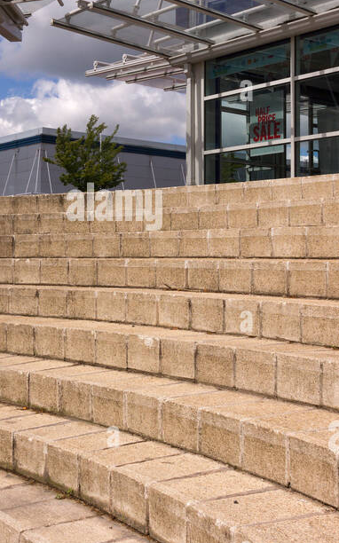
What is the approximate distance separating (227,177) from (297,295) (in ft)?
35.5

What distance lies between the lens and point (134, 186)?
37.3 m

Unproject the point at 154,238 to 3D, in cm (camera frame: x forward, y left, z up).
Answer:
(715, 14, 31)

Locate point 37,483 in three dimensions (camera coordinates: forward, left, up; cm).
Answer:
(416, 71, -114)

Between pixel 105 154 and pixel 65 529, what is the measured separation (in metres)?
22.3

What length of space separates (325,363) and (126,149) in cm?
3466

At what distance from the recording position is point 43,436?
4229 millimetres

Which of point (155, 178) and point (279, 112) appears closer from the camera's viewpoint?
point (279, 112)

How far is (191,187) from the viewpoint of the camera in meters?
8.79

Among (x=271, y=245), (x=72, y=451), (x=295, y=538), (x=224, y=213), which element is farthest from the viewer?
(x=224, y=213)

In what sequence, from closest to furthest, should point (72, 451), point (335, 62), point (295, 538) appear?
point (295, 538), point (72, 451), point (335, 62)

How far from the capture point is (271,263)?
563cm

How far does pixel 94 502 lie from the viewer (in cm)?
374

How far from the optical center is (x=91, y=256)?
7441 mm

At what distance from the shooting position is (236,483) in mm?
3340

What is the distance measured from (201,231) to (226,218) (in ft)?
1.28

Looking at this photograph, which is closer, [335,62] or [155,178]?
[335,62]

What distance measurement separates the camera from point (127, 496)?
3488 mm

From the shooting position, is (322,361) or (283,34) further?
(283,34)

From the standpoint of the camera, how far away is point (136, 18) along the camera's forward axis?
12971 mm

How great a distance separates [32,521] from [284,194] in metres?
5.01

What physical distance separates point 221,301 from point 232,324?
0.17 meters

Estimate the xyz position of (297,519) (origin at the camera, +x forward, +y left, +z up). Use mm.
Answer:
(2909, -467, -908)
